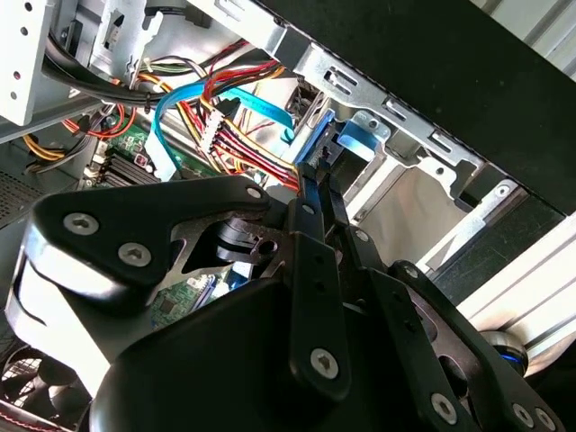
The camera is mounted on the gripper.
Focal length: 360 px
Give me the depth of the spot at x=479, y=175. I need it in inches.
5.6 inches
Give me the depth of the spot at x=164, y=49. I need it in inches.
11.5 inches
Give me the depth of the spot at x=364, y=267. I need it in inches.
4.2 inches
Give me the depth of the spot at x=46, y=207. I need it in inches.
2.8 inches
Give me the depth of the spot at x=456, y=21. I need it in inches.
4.5 inches
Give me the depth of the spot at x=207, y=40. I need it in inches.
11.3 inches
